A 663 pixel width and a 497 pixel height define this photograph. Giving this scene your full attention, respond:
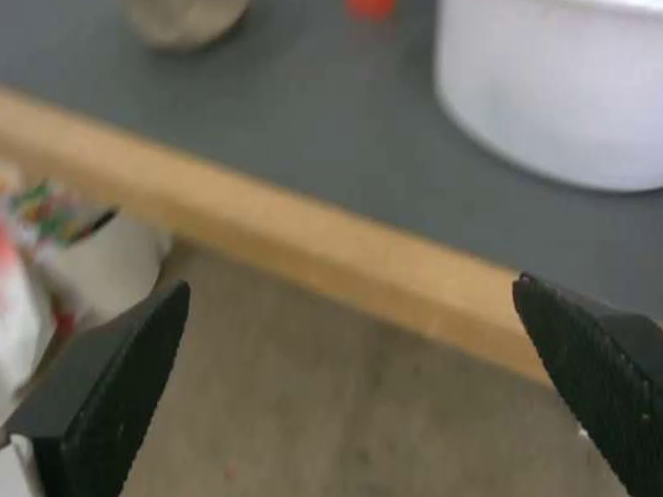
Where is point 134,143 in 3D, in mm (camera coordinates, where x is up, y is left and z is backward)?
(53, 135, -269)

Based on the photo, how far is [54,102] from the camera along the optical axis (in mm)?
291

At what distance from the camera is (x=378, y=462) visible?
1030 millimetres

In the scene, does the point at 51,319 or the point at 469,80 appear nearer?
the point at 469,80

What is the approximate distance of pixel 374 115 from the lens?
0.313 metres

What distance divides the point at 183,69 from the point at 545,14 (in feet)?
0.888

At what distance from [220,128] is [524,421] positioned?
1134 mm

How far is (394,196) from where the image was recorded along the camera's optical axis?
0.840 ft

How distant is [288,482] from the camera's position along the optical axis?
979mm

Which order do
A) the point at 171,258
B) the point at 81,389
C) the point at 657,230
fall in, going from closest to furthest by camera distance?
1. the point at 81,389
2. the point at 657,230
3. the point at 171,258

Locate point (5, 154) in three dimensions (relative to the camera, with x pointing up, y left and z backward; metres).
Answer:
(0.048, 0.225, -0.267)

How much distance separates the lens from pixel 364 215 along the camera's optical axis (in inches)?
9.62

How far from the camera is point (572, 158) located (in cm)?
25.4

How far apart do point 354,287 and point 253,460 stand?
89.2 centimetres

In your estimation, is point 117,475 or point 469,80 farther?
point 469,80

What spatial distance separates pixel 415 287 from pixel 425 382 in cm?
102.7

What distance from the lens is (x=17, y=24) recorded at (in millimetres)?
374

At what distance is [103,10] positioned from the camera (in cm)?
41.0

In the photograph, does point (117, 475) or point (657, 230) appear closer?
point (117, 475)

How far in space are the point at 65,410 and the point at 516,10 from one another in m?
0.246

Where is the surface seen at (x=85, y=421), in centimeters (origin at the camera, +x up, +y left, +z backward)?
(-2.4, 4.5, -7.1)

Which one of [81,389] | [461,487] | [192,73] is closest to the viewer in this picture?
[81,389]

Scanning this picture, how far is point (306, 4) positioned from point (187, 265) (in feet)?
3.359
